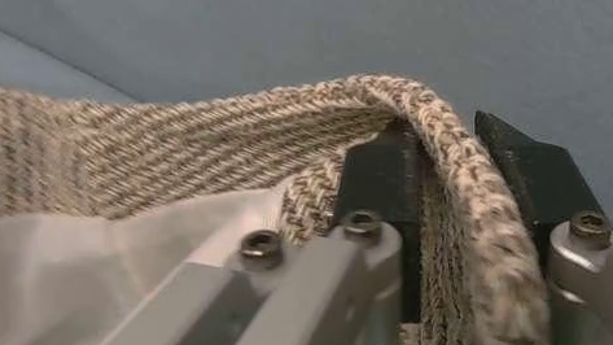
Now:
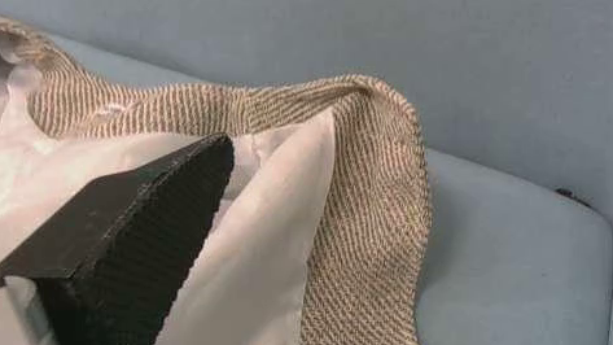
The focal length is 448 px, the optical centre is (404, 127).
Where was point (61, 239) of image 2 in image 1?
on the gripper
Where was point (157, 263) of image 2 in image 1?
on the gripper
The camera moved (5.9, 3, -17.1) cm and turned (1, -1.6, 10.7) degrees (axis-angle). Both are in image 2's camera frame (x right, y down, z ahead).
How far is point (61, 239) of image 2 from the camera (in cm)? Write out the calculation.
Match in image 1: it moves with the camera, so can't triangulate
Depth by eye ≈ 6.7 cm
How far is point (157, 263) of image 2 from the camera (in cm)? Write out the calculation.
Match in image 1: it moves with the camera, so can't triangulate
Depth by eye ≈ 7.8 cm
